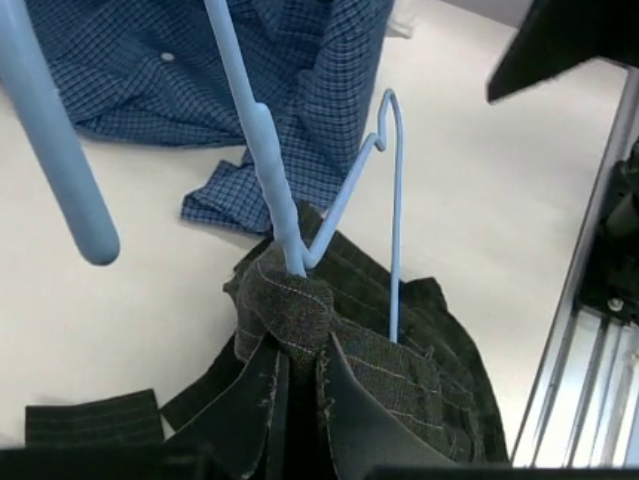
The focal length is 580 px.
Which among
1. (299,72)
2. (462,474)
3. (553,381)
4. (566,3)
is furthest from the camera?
(299,72)

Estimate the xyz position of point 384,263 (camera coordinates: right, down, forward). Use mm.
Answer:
(64, 24, 586)

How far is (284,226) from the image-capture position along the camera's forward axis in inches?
5.30

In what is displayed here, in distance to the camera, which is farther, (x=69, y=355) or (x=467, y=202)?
(x=467, y=202)

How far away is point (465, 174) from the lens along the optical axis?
2.138 ft

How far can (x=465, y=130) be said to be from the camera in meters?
0.684

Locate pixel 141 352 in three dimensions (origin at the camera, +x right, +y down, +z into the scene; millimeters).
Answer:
(-161, 103, 516)

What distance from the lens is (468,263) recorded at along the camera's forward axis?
595 millimetres

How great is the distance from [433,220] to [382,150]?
10.0cm

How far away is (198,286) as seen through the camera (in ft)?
1.818

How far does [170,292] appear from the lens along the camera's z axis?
549 mm

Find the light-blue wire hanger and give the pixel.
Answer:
(259, 124)

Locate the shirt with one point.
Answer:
(422, 361)

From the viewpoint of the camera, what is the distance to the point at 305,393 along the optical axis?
0.107 meters

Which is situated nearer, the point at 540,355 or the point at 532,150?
the point at 540,355

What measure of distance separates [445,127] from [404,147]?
0.195 feet

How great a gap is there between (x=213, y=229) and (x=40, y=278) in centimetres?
17.2

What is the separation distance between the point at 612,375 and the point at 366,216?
281 millimetres

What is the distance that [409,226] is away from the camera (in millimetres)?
610
